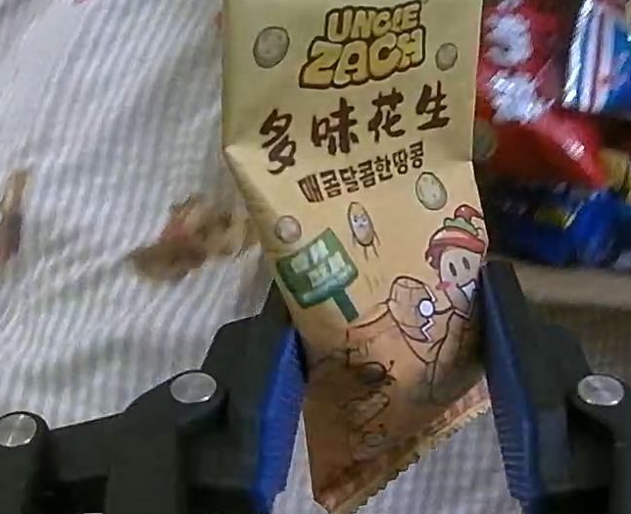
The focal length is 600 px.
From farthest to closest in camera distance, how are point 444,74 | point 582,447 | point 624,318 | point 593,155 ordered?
1. point 624,318
2. point 593,155
3. point 444,74
4. point 582,447

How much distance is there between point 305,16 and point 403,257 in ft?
0.146

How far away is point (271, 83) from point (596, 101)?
17.2cm

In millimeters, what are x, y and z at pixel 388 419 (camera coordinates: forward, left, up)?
(108, -13, -30)

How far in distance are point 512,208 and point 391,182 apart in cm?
15.0

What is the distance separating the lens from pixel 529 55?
218 millimetres

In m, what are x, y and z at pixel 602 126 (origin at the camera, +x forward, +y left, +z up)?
(0.235, -0.123, 0.053)

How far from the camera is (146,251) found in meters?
0.264

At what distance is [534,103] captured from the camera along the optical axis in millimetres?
217

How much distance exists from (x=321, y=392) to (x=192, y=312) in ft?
0.504

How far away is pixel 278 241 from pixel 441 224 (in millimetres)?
32

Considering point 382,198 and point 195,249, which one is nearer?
point 382,198

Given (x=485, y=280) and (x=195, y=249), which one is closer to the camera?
(x=485, y=280)

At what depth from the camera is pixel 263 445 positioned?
7.9 cm

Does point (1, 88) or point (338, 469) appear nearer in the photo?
point (338, 469)

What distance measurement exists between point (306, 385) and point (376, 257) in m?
0.026

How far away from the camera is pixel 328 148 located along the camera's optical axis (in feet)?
0.311

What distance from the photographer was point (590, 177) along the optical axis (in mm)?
221

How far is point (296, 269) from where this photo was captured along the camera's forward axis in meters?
0.096

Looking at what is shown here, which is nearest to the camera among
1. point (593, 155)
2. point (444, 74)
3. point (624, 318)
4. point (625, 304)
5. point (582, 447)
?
point (582, 447)

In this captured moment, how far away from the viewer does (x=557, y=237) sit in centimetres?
22.4

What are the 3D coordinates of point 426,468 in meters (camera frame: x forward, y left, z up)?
(0.248, -0.045, -0.093)

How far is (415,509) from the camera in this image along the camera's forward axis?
9.60 inches
